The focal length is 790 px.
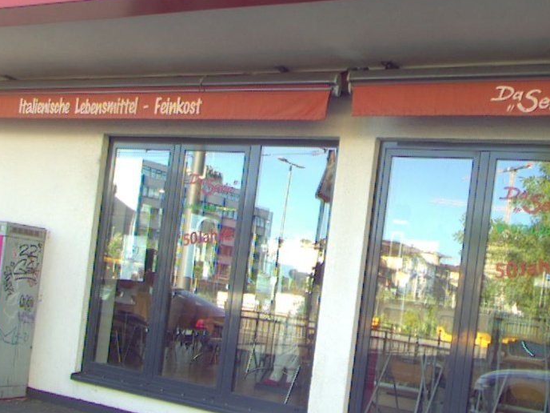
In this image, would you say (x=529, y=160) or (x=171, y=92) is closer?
(x=529, y=160)

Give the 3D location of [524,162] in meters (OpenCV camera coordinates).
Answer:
(1.88, -0.31, 5.93)

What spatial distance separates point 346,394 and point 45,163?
164 inches

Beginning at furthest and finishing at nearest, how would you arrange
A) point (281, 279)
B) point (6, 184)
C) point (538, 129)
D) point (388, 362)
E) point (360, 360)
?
point (281, 279), point (6, 184), point (388, 362), point (360, 360), point (538, 129)

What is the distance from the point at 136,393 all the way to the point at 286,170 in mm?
8188

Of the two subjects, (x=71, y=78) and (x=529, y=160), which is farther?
(x=71, y=78)

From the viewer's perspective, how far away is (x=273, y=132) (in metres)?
7.02

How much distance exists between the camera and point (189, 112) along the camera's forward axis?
23.2ft

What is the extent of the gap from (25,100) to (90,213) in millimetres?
1273

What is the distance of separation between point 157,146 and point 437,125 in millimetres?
2872

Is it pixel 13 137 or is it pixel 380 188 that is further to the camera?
pixel 13 137

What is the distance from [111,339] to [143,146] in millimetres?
1883

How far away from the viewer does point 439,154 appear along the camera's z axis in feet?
20.5

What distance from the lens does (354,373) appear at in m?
6.35

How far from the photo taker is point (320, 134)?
6.77 m

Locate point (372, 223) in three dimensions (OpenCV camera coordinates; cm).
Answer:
(81, 14, 647)

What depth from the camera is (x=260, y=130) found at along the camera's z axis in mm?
7096

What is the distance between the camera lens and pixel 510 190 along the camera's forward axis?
5910mm

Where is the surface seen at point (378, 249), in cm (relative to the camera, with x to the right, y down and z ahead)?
(85, 34, 642)

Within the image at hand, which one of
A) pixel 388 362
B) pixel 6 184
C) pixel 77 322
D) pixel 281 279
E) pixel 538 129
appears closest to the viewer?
pixel 538 129

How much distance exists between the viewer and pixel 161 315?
24.5ft

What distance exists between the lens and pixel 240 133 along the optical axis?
7220mm

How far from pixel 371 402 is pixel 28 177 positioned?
4.45 metres
